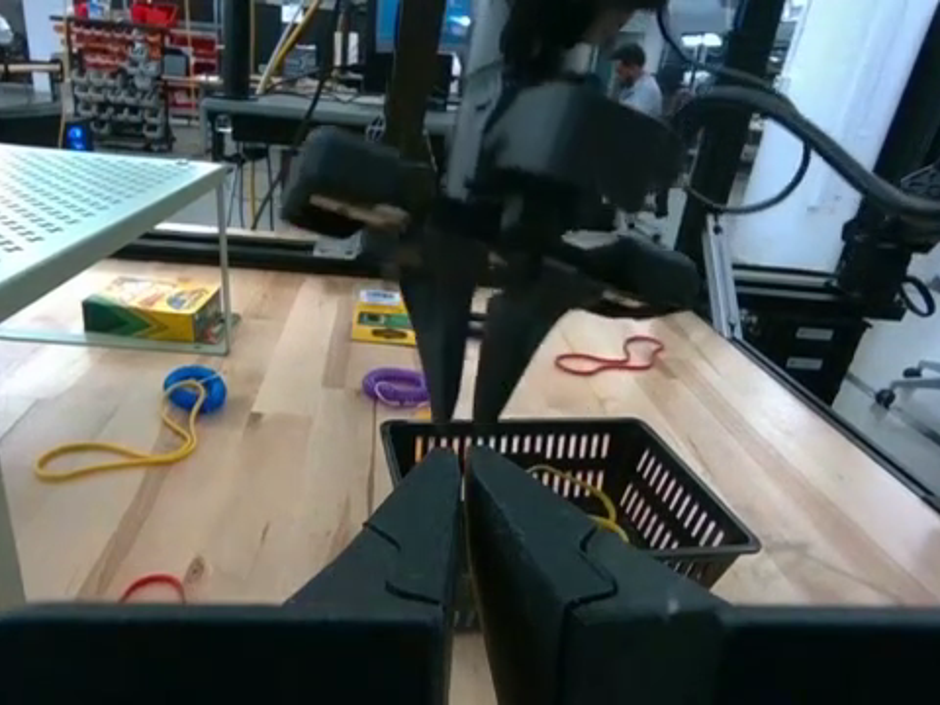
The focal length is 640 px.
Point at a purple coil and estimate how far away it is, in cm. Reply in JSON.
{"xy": [392, 384], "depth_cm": 50.0}
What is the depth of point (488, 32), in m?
0.289
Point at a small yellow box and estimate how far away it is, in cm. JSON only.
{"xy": [153, 310], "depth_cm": 53.9}
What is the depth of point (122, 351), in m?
0.522
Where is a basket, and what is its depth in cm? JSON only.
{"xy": [610, 451], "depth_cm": 37.2}
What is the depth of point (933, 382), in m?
2.794
